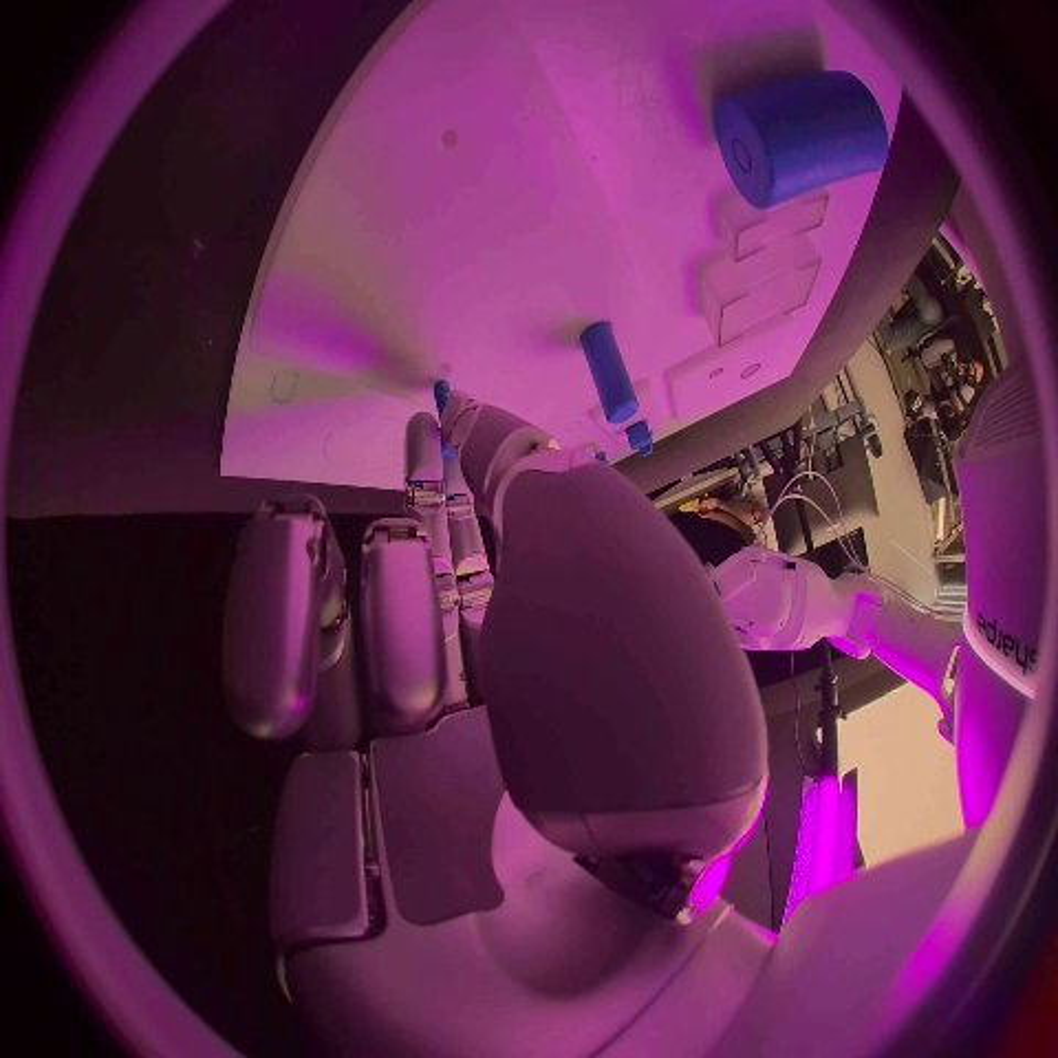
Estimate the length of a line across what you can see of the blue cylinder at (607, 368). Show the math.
Physical size ≈ 4.0 cm
Edge pixels: (593, 325), (625, 420)
Size in the image = √((625 − 593)² + (420 − 325)²) = 100 px
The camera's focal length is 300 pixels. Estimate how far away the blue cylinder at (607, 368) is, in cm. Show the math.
Distance = focal length × physical size / size in the image = 300 × 4.0 / 100 = 12.0 cm
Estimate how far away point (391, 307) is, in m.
0.10
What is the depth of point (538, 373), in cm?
16.8
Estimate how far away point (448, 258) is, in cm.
8.8
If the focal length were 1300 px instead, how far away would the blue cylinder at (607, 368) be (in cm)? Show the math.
Distance = focal length × physical size / size in the image = 1300 × 4.0 / 100 = 52.0 cm
